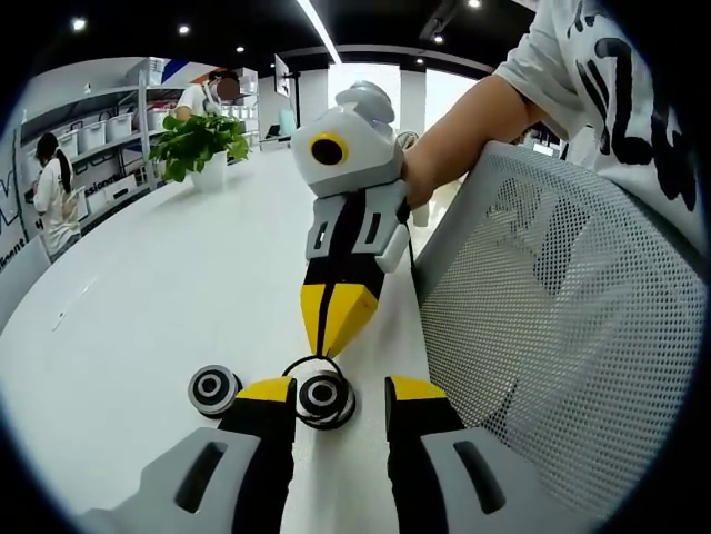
<question>Can you tell me which is farther away, the spot at (x=428, y=102) or the spot at (x=543, y=193)?
[1] the spot at (x=428, y=102)
[2] the spot at (x=543, y=193)</question>
<answer>1</answer>
<question>Can you tell how far the spot at (x=167, y=189) is from the camera?
[1] 1.393 meters
[2] 3.857 meters
[3] 0.837 meters
[4] 2.318 meters</question>
<answer>3</answer>
<question>distance camera the spot at (x=523, y=228)
[1] 0.090 meters
[2] 0.164 meters</question>
<answer>2</answer>
<question>depth of the spot at (x=169, y=176) relative to the spot at (x=186, y=435), how much more
[1] 0.455 meters
[2] 0.095 meters
[3] 0.270 meters
[4] 0.161 meters</question>
<answer>1</answer>
<question>How far off is the spot at (x=496, y=367) from whoever took this picture?
[1] 0.146 meters
[2] 0.099 meters</question>
<answer>1</answer>
<question>How far is it from the spot at (x=428, y=102) over to the spot at (x=496, y=367)?
[1] 12.505 meters
[2] 5.711 meters
[3] 27.380 meters</question>
<answer>2</answer>
